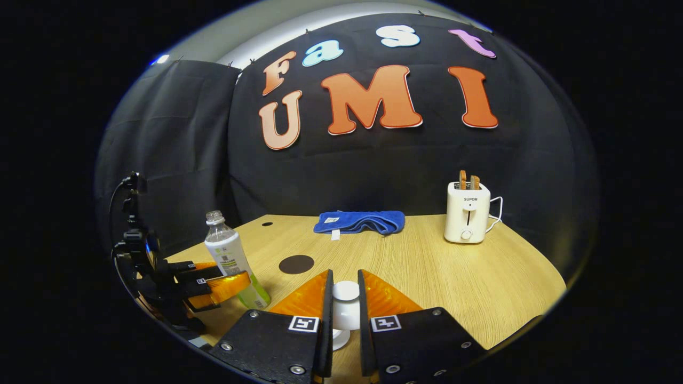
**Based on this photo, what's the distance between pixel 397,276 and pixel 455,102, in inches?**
Around 24.9 in.

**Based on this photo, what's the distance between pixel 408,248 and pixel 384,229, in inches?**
Around 5.4 in.

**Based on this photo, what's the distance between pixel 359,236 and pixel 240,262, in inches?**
Around 16.1 in.

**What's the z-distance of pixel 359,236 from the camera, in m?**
I'd say 0.556 m.

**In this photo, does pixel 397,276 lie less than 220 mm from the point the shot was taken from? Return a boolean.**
false

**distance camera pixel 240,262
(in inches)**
Around 8.1 in.

